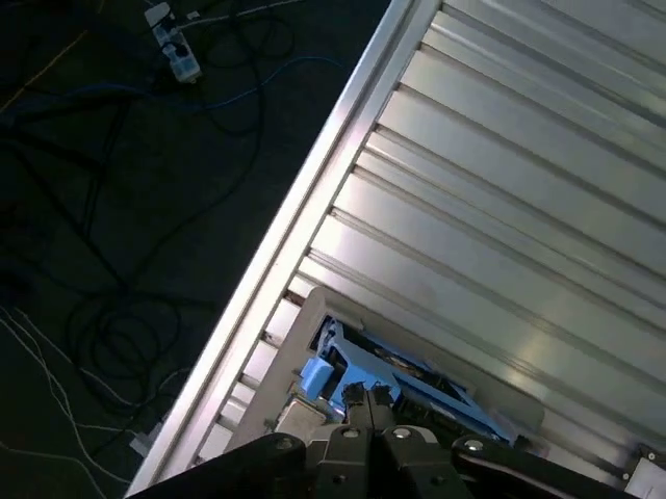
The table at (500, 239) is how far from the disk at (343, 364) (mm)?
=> 211 millimeters
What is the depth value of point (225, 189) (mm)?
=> 1164 millimeters
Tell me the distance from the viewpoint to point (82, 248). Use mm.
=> 1160 millimeters
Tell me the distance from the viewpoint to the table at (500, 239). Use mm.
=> 343 millimeters
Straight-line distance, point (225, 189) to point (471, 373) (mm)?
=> 969 millimeters
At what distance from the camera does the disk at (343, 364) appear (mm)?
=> 194 millimeters
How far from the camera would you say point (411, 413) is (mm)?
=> 188 millimeters
